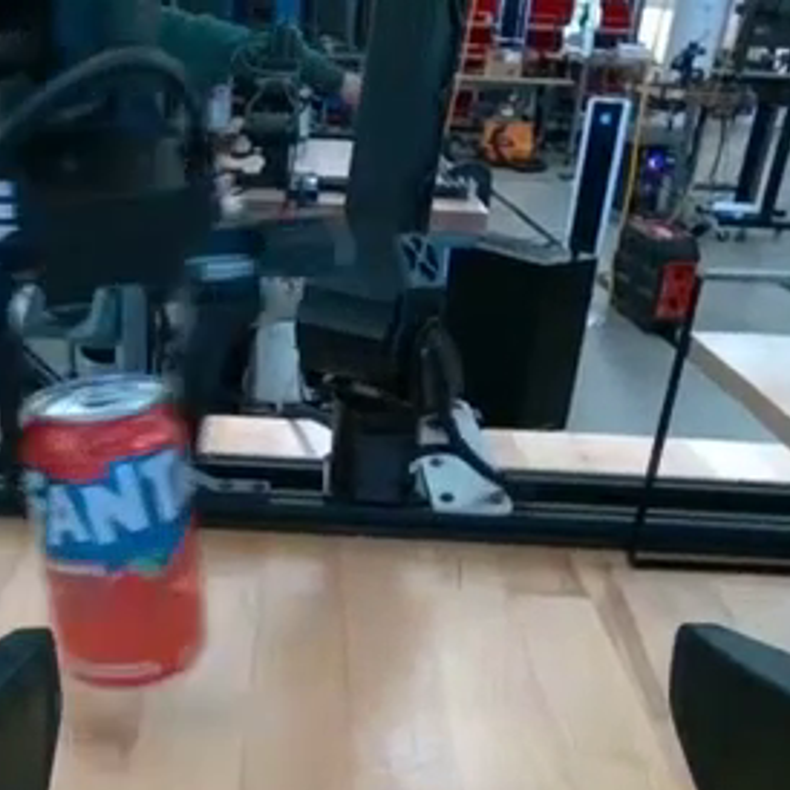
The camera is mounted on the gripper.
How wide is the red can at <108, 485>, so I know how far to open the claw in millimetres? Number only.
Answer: 59
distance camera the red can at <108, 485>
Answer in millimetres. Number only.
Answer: 348
